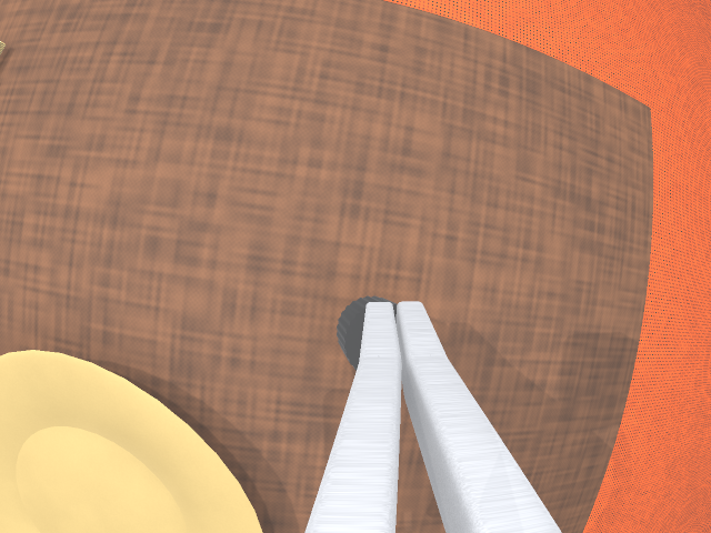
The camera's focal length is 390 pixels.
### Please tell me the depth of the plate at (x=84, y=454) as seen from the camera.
That's 4.8 in.

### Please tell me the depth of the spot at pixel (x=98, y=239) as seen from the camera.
That's 5.0 in.

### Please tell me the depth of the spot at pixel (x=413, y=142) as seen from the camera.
That's 5.7 in.

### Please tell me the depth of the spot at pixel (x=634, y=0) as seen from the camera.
That's 49.9 in.

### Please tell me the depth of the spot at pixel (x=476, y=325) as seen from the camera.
That's 6.0 in.

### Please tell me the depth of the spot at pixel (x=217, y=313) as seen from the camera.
That's 5.3 in.

